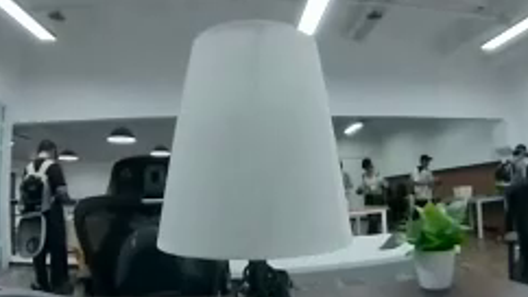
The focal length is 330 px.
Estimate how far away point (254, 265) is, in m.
0.270
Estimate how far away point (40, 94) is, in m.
3.598
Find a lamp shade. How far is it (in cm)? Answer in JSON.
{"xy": [254, 171], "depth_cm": 19.8}
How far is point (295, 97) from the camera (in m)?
0.221
